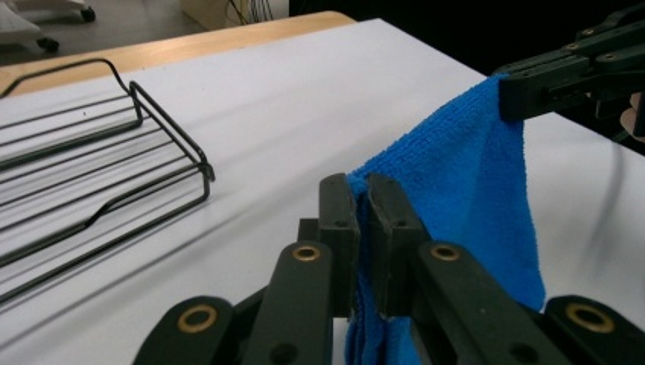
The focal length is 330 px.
I'd like the distance from the camera to point <168, 125>. No need to be exact.
30 centimeters

Verify: point <616, 186> has smaller depth from the camera than point <283, 238>. Answer yes or no.
no

Estimate the true distance between point <616, 186> and point <168, 125>. No need to be exact.
45 centimeters

